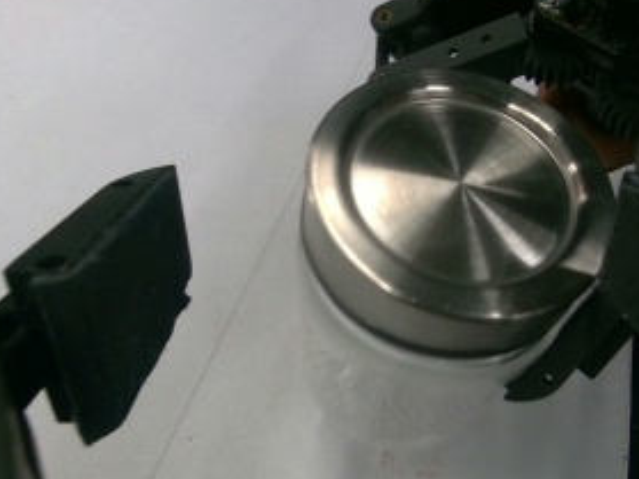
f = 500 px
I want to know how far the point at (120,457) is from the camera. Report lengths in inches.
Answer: 8.9 inches
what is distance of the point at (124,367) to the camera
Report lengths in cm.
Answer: 8.1 centimeters
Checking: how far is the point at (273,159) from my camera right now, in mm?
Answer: 312 millimeters
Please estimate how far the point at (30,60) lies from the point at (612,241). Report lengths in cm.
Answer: 39.5 centimeters
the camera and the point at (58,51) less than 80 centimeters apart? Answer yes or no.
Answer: yes
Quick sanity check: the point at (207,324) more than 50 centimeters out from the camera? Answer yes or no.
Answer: no
